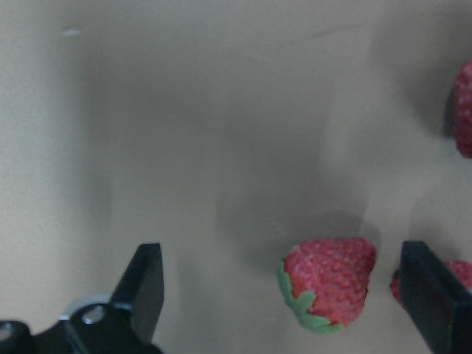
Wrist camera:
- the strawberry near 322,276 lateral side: Right
